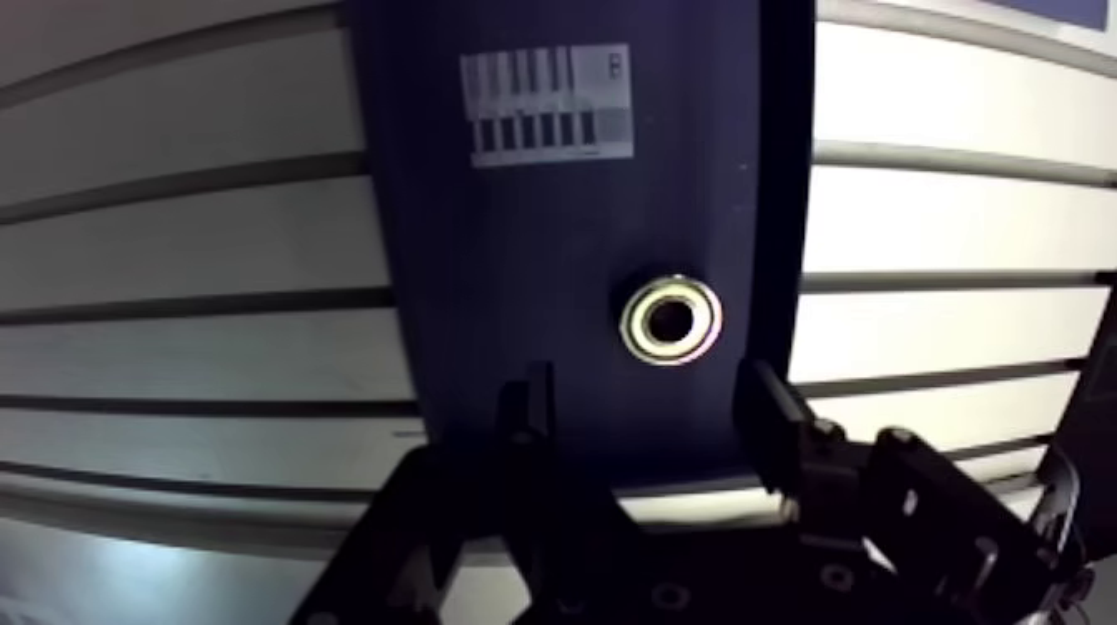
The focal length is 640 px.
Q1. Do you know how wide the white striped label is? Answer in a sentence.
A1. I'd say 5.0 cm.

Q2. What is the distance between the camera and the dark blue housing block? Answer in a sentence.
A2. I'd say 20.8 cm.

Q3. I'd like to know which is nearer the camera: the white striped label or the bearing. Answer in a sentence.
A3. The closer one is the white striped label.

